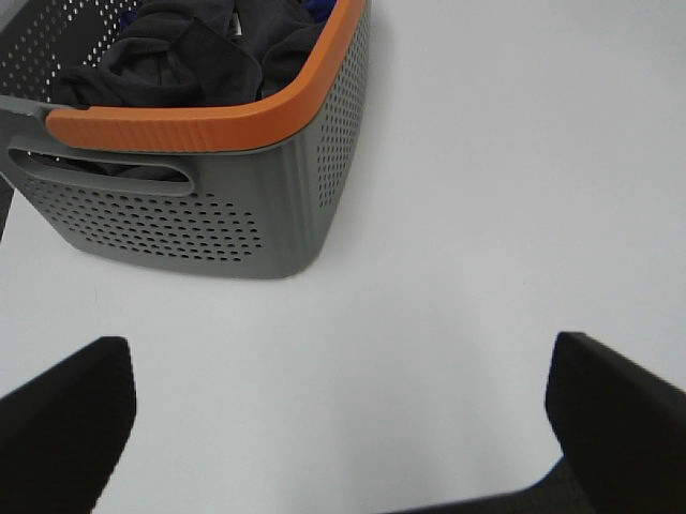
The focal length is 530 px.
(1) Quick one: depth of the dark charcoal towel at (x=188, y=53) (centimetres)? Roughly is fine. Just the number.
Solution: 46
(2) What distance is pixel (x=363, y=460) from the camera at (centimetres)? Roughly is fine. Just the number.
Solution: 35
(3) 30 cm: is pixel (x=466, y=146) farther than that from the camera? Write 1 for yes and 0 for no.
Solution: 1
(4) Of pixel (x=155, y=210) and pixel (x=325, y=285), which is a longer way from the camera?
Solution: pixel (x=325, y=285)
